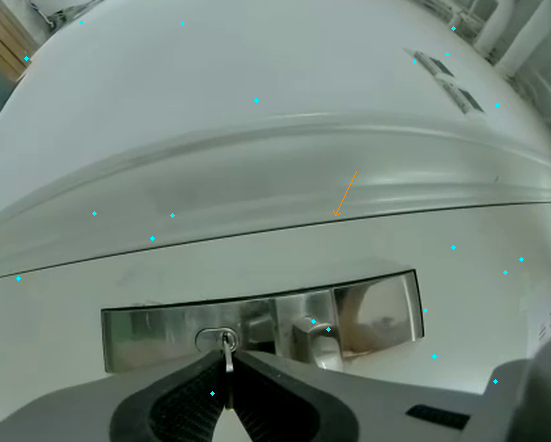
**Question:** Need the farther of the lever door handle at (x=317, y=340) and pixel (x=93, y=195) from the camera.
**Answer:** pixel (x=93, y=195)

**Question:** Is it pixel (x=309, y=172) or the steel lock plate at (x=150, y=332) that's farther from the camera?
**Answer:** pixel (x=309, y=172)

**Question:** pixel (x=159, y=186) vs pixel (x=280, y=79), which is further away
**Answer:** pixel (x=280, y=79)

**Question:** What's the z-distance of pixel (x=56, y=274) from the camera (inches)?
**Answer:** 5.5in

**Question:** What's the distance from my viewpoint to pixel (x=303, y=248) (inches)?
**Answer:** 7.2in

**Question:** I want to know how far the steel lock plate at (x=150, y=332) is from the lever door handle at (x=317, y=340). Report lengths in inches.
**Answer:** 5.7in

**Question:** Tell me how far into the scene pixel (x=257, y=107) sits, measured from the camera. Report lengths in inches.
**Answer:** 9.2in

